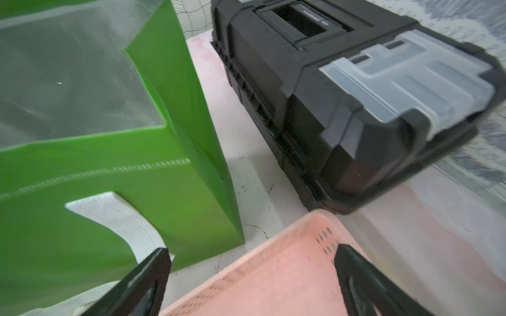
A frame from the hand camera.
how much sideways and how much vertical for the gripper to target the black toolbox at pixel (364,94)
You'd go 0.096 m right and 0.063 m up.
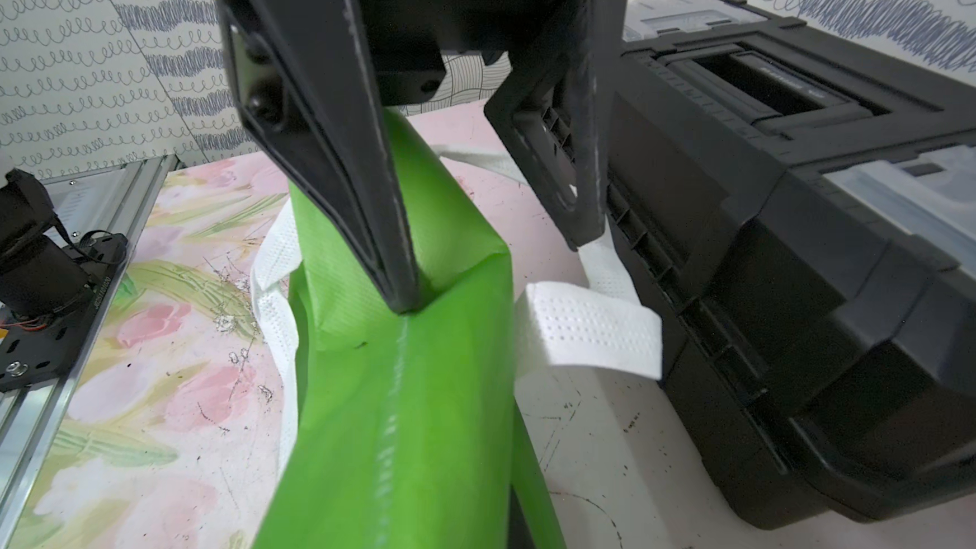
how much sideways and how much vertical for the gripper to target the black toolbox at pixel (843,328)
You'd go 0.139 m right and 0.010 m up.
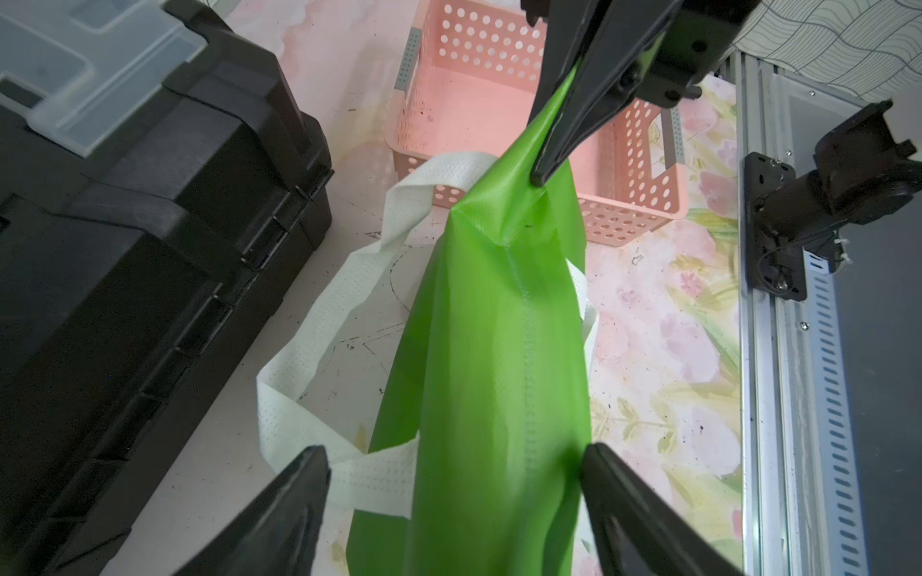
how much sideways and how much vertical for the gripper to target the black toolbox at pixel (161,236)
You'd go 0.137 m left and 0.037 m up.
